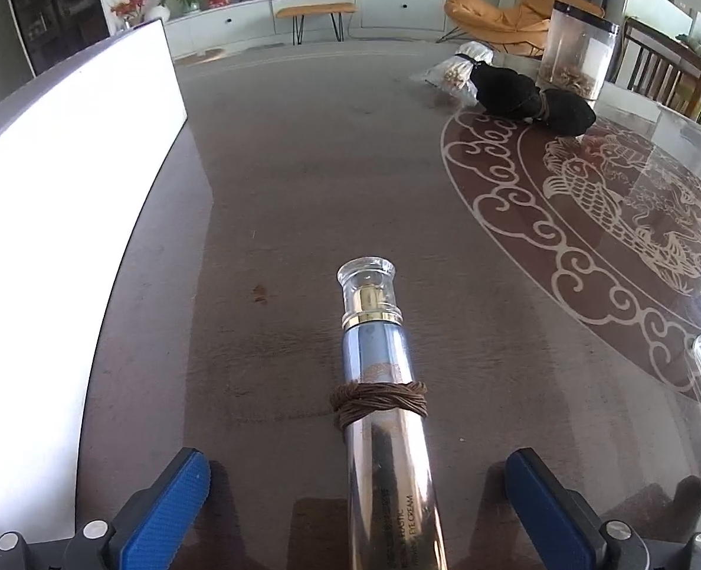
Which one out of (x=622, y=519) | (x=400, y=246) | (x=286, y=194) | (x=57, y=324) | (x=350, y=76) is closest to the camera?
(x=622, y=519)

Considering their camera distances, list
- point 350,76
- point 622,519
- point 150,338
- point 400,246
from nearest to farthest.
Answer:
point 622,519, point 150,338, point 400,246, point 350,76

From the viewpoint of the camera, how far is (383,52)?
15.15 inches

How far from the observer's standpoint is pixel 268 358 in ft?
0.442

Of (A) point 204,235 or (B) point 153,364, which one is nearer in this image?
(B) point 153,364

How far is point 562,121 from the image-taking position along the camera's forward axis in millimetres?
248

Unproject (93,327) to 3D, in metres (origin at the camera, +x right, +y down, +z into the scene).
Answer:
(-0.120, 0.014, 0.138)

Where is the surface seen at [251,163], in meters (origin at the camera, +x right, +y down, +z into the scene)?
(-0.063, -0.080, 0.220)

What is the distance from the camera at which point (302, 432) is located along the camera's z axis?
117 mm

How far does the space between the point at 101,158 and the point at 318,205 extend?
122 millimetres

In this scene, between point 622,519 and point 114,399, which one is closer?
point 622,519

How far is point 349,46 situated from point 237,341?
1.425 feet

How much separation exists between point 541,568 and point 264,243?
0.592ft

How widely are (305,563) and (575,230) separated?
0.693 ft

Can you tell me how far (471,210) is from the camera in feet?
0.615

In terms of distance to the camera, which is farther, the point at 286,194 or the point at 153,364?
the point at 286,194

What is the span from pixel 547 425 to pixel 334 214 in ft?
0.456

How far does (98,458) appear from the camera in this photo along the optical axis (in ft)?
0.354

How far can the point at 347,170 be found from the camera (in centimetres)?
21.0

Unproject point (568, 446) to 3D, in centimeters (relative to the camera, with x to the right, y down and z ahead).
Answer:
(8.3, 5.7, 10.9)

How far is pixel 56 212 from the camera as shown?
0.376ft

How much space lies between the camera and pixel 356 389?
0.335ft

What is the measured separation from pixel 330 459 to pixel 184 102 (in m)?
0.362
